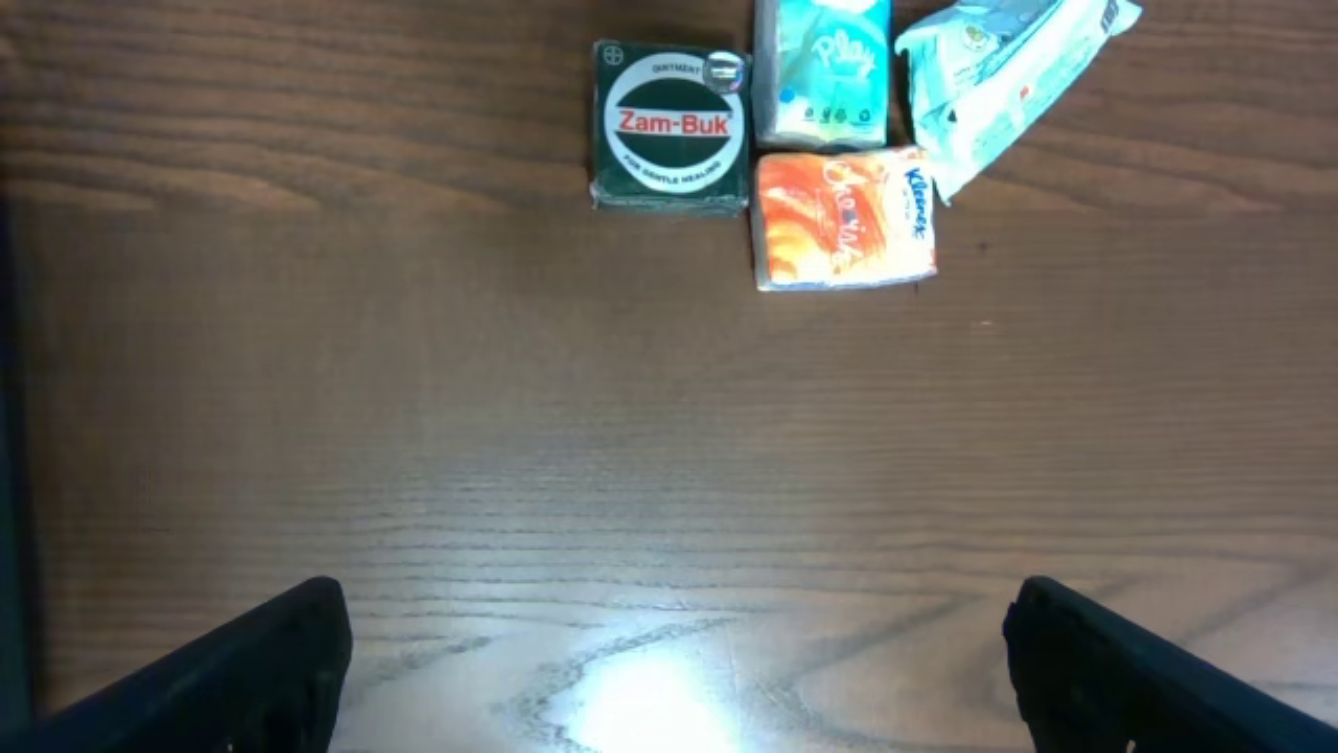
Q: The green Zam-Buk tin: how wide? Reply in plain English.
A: From the image, the width of the green Zam-Buk tin is estimated at 6.2 centimetres.
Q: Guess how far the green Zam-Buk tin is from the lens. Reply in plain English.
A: The green Zam-Buk tin has a depth from the camera of 26.9 centimetres.
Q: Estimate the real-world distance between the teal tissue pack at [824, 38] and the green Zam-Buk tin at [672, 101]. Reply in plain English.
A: The segment joining the teal tissue pack at [824, 38] and the green Zam-Buk tin at [672, 101] has a length of 6.5 centimetres.
